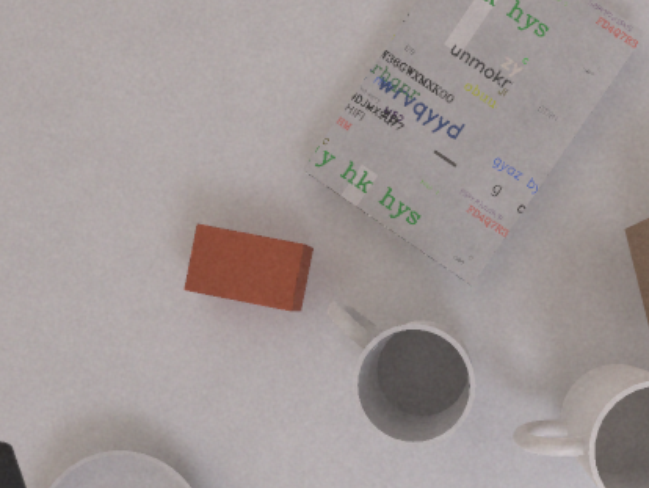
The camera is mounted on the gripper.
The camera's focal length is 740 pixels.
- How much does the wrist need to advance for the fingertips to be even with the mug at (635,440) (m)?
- Roughly 0.312m ahead of the tips.
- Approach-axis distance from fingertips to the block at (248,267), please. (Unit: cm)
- Close to 34.6cm.
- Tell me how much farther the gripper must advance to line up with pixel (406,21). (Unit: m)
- 0.438m forward.
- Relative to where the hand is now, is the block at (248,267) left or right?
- Looks like left.
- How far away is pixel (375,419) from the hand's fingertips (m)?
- It measures 0.312m.
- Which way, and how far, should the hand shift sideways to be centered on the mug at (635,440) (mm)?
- Roughly 145mm to the right for the mug at (635,440).
